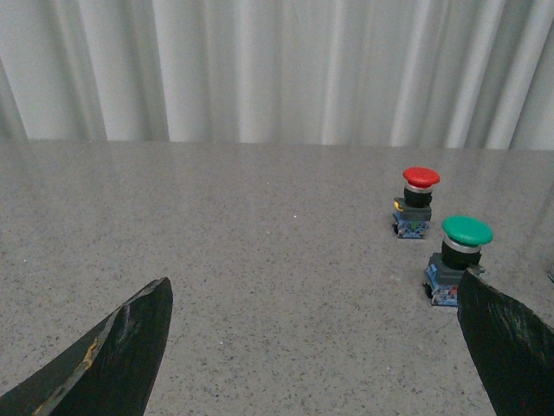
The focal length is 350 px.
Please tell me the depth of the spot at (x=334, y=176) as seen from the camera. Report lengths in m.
Around 0.549 meters
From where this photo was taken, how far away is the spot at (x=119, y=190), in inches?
Around 19.6 inches
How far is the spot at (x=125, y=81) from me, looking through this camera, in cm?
Around 65.2 centimeters
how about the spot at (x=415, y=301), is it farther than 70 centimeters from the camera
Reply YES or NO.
NO
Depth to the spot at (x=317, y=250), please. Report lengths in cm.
Around 37.3 centimeters
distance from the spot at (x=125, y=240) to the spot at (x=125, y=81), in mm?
Around 406 millimeters
